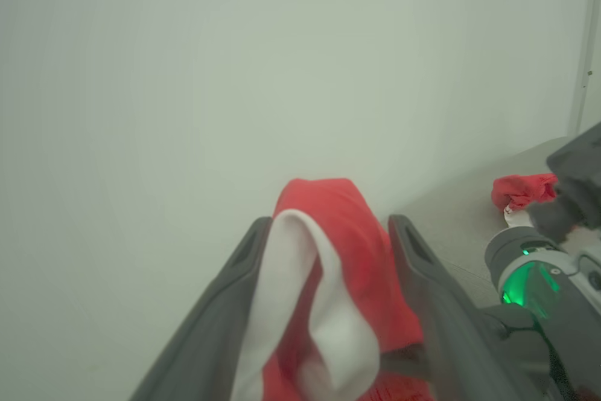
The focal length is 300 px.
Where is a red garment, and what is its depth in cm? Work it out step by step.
Location: (519, 190)
Edges: (523, 176), (525, 207)
Span in the image = sqrt((525 - 523)^2 + (207 - 176)^2) = 31 px
Actual span ≈ 5.2 cm
Distance from the camera = focal length * actual span / span in the image = 300 * 5.2 / 31 = 50.3 cm
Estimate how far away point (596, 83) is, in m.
1.51
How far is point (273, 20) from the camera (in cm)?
57.0
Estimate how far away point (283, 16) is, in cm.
57.9
